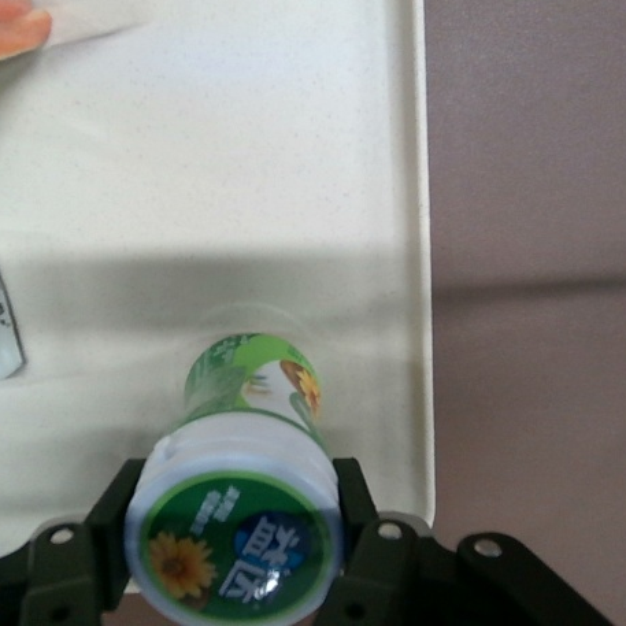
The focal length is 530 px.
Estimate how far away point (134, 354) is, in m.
0.20
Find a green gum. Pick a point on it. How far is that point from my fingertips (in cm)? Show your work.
Where the fingertips would meet: at (245, 479), depth ≈ 15.5 cm
Green gum: at (247, 480), depth ≈ 12.0 cm
Ahead = object depth - fingertip depth = 12.0 - 15.5 = -3.5 cm
Right of the fingertips ≈ 0.3 cm
Down from the fingertips ≈ -1.2 cm
Total distance = √(ahead² + right² + down²) = √((-3.5)² + 0.3² + (-1.2)²) = 3.7 cm
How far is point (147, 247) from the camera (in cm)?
19.3
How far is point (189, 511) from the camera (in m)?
0.12
